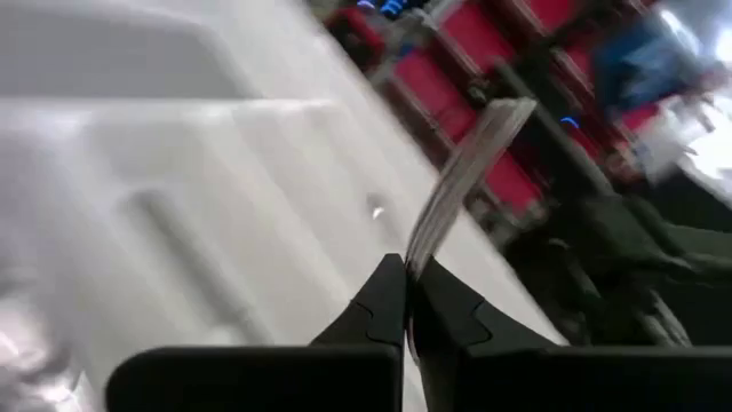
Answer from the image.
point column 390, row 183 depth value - 26.6 cm
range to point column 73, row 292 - 11.4 cm
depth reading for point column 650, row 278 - 27.9 cm
